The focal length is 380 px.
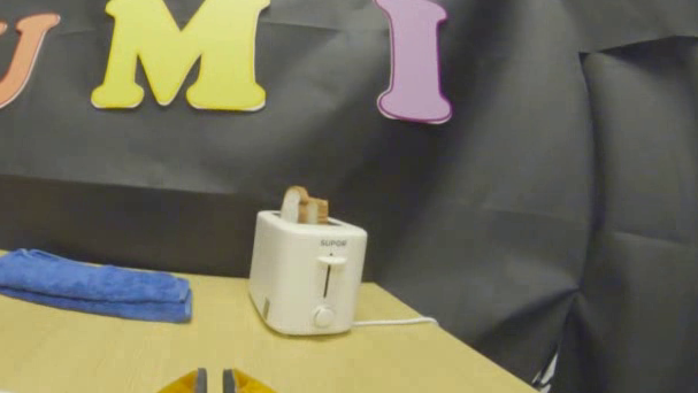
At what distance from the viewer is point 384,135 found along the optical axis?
680mm

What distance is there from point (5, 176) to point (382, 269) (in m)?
0.816

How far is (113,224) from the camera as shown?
1.883ft

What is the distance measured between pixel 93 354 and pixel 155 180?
39.3 cm

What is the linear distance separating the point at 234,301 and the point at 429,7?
0.747 m

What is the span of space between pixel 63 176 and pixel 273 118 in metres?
0.427

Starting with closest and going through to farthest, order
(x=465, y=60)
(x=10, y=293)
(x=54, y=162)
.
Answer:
(x=10, y=293) < (x=54, y=162) < (x=465, y=60)

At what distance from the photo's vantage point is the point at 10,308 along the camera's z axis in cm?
30.7

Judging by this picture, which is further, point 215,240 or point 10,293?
point 215,240

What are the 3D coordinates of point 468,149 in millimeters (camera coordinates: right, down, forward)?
(242, -101, 696)

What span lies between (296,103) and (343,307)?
41.0cm

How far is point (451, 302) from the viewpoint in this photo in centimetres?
71.1

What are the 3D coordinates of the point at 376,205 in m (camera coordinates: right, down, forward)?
(0.054, 0.018, 0.702)

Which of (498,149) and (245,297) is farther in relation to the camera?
(498,149)

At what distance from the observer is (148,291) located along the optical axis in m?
0.442

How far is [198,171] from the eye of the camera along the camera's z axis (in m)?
0.615

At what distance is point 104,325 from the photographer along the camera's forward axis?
0.358 metres

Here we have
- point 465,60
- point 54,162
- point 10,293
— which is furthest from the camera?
point 465,60

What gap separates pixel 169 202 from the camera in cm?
60.1

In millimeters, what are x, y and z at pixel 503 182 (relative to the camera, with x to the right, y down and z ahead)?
(321, -34, 704)

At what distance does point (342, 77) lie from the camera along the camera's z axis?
0.664 metres

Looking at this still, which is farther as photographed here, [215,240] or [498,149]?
[498,149]

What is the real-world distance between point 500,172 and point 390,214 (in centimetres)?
25.2
